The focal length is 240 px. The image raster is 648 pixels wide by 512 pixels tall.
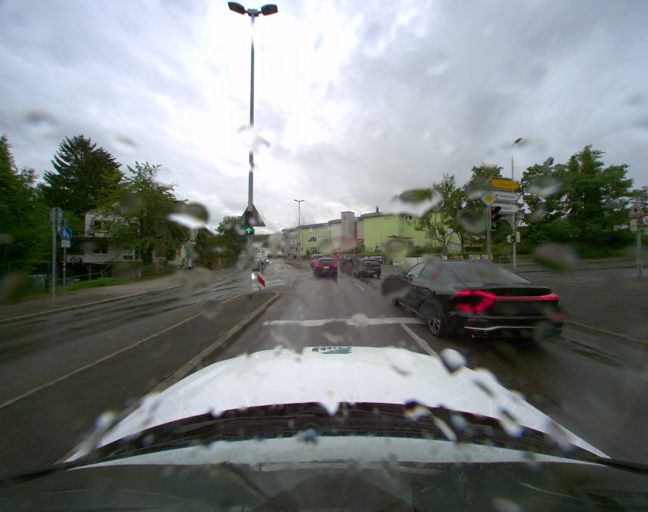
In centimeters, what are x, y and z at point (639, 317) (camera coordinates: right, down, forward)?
(669, 133, 522)

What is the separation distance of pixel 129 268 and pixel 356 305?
3287 centimetres

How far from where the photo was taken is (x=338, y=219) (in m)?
66.0

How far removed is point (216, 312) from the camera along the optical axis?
640 centimetres

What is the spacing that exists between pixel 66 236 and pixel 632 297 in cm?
2108

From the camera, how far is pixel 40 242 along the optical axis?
32.2ft

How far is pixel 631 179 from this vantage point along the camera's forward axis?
2883 cm

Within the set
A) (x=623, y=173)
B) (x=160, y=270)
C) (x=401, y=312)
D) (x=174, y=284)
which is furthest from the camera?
(x=623, y=173)

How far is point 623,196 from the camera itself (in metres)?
30.3

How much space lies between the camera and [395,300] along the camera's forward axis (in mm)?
7204

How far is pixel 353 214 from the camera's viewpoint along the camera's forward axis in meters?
61.3

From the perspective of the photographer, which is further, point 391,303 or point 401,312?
point 391,303

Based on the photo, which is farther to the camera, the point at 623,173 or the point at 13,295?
the point at 623,173

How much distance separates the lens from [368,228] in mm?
58001

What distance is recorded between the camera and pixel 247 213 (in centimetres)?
825

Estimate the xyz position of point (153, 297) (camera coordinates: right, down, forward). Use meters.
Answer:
(-7.42, 1.80, 10.29)

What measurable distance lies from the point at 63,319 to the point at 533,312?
10.6 meters

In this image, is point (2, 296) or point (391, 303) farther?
point (2, 296)

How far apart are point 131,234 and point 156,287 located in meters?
14.2

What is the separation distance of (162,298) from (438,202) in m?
33.4

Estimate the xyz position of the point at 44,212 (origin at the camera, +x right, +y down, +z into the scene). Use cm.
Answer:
(-1166, -170, 994)

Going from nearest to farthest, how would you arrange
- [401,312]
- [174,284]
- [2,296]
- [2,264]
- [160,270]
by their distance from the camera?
[401,312], [2,296], [2,264], [174,284], [160,270]

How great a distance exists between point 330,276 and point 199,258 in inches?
716
